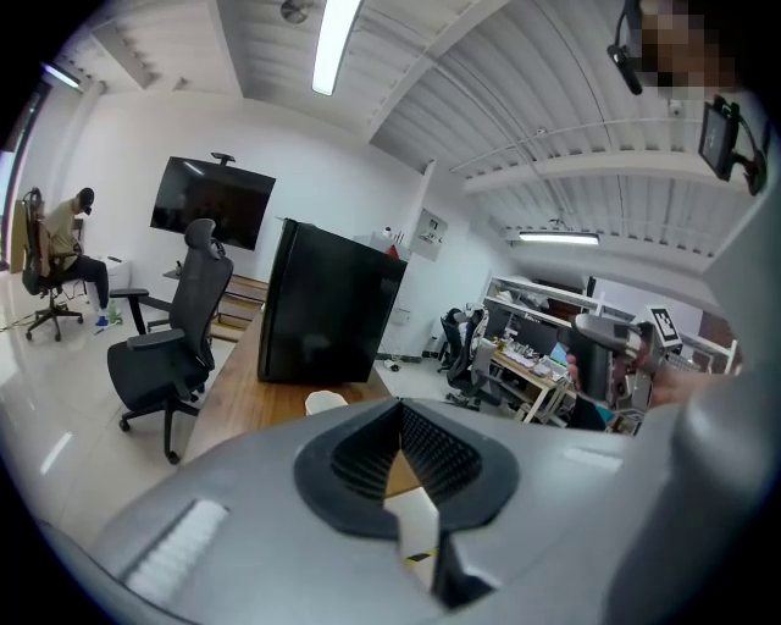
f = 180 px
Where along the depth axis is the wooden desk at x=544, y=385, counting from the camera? ~140.0 cm
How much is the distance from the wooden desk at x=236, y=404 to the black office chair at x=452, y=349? ~259.0 cm
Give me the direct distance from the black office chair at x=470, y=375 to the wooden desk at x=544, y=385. ~75.5 cm
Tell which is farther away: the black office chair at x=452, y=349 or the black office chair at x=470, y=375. The black office chair at x=452, y=349
